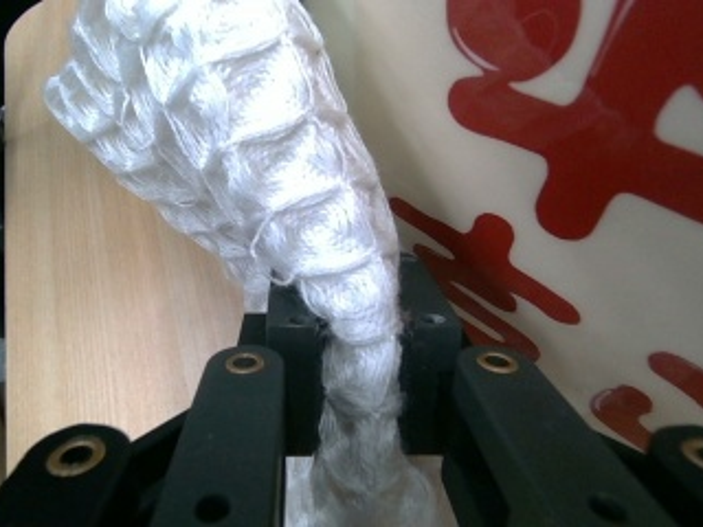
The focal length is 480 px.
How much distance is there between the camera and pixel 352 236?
0.258ft

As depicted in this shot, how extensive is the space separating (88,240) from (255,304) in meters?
0.125

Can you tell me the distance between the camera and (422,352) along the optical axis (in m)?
0.080

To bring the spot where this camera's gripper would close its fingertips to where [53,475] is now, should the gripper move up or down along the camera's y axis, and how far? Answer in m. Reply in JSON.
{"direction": "down", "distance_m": 0.017}

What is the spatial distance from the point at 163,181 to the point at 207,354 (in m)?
0.081

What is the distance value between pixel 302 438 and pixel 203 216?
57 mm

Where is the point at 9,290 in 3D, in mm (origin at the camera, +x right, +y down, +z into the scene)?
(-155, 13, 201)

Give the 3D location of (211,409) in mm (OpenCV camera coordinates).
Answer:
(-18, 19, 60)

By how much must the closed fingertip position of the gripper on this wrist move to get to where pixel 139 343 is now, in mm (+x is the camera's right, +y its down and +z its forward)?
(-78, 24, 63)

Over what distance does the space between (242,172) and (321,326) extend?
29mm

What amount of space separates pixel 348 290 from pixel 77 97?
7.9 cm

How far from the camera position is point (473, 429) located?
0.068 m

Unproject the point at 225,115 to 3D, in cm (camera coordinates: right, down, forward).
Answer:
(-2.0, -2.4, 7.5)

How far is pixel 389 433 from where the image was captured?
83mm

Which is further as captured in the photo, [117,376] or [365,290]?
[117,376]

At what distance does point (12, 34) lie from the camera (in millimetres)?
283

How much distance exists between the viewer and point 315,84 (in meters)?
0.077

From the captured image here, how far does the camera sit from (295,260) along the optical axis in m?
0.080

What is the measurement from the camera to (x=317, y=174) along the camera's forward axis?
0.253 feet

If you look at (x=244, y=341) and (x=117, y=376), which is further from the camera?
(x=117, y=376)

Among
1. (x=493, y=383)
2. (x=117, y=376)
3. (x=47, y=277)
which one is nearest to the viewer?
(x=493, y=383)

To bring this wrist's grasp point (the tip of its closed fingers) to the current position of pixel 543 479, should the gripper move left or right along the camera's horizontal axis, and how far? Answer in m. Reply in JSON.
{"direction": "right", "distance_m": 0.023}

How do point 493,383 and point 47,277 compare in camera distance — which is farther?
point 47,277

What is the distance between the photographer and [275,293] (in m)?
0.087

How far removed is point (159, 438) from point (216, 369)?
0.012 metres

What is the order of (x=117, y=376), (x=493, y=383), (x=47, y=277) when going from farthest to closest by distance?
1. (x=47, y=277)
2. (x=117, y=376)
3. (x=493, y=383)

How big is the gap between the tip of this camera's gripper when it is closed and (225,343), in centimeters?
7.3
